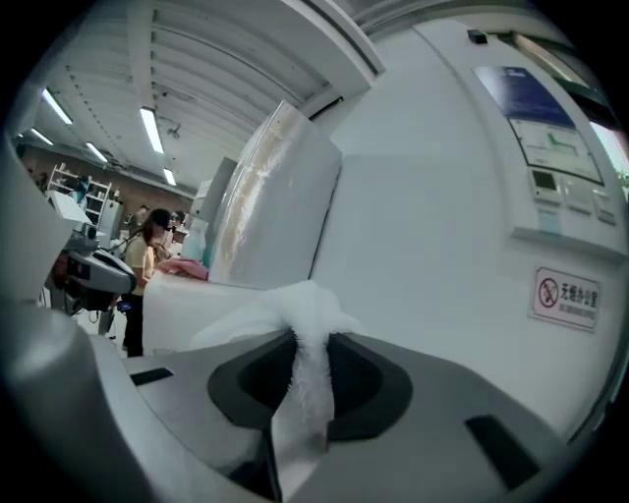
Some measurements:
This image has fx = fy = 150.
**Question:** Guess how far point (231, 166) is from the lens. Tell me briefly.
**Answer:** 680 millimeters or so.

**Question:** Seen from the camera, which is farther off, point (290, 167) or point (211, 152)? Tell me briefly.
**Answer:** Point (211, 152).

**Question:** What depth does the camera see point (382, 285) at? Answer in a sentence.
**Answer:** It's roughly 397 millimeters from the lens.

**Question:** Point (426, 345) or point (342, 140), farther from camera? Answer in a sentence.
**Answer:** Point (342, 140) is deeper.

